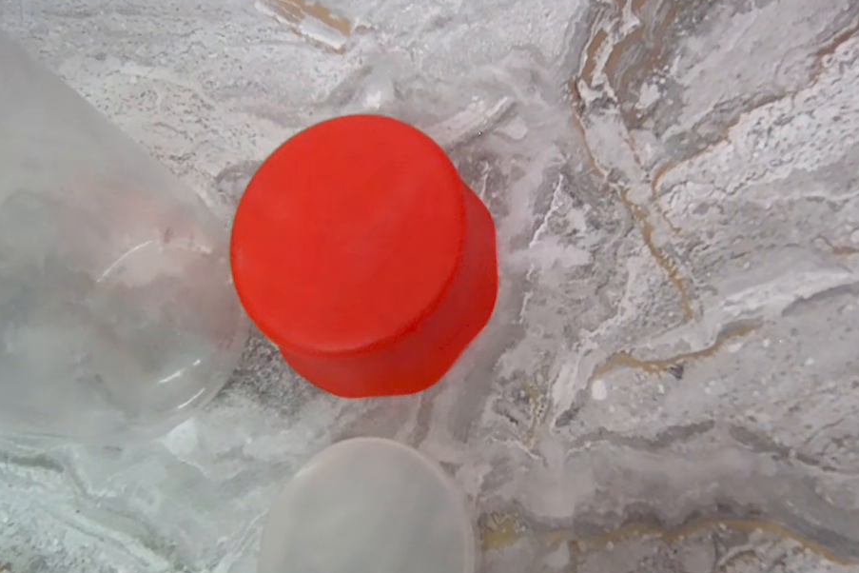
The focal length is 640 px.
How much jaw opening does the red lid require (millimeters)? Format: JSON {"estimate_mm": 61}
